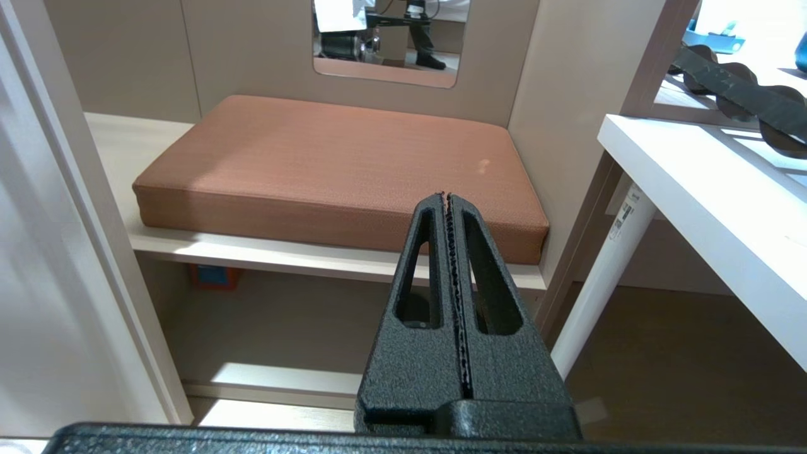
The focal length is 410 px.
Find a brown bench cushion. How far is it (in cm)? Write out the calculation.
Position in the image: (292, 171)
Endpoints: (159, 156), (535, 195)
Apparent size = √((535 - 159)² + (195 - 156)²) = 378 px
Physical size ≈ 66.4 cm
Distance from the camera = focal length · physical size / apparent size = 410 · 66.4 / 378 = 72.0 cm
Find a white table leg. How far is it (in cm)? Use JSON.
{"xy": [634, 216], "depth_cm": 49.5}
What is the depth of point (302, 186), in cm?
67.2
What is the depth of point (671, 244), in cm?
129.9
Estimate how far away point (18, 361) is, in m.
0.649
